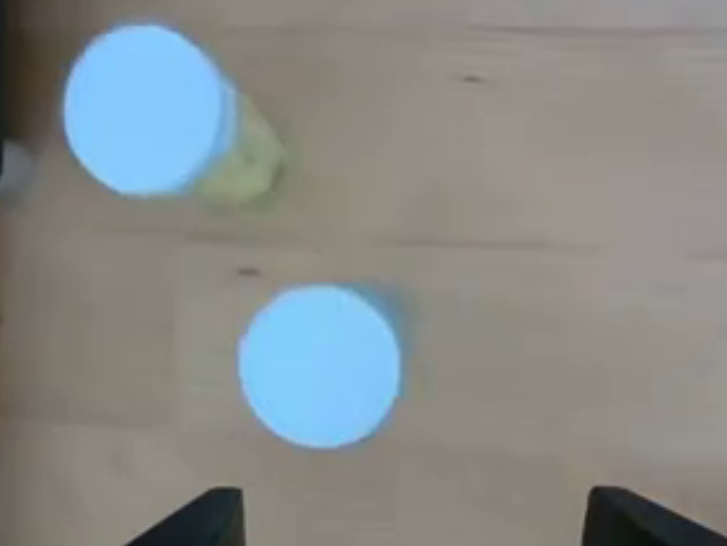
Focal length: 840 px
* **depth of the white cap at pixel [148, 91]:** 13.5 cm.
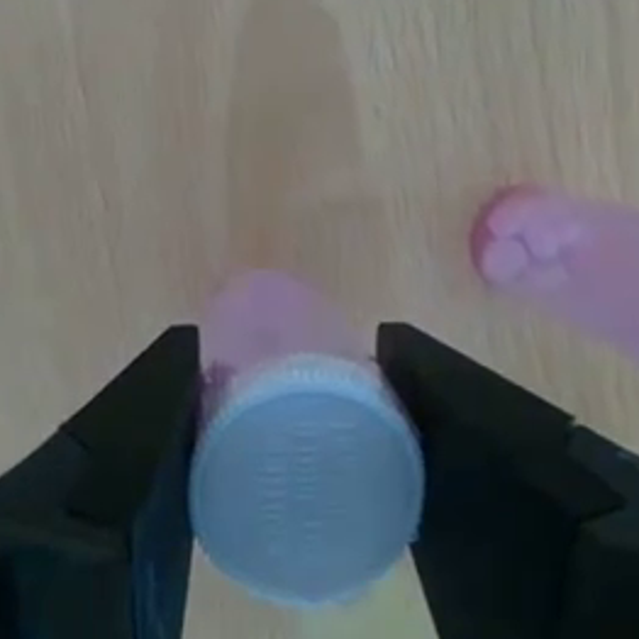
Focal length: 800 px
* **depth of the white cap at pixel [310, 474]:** 8.2 cm.
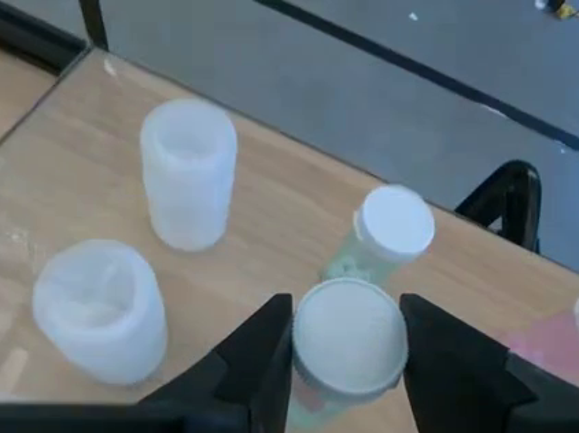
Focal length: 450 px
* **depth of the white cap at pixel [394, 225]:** 14.7 cm.
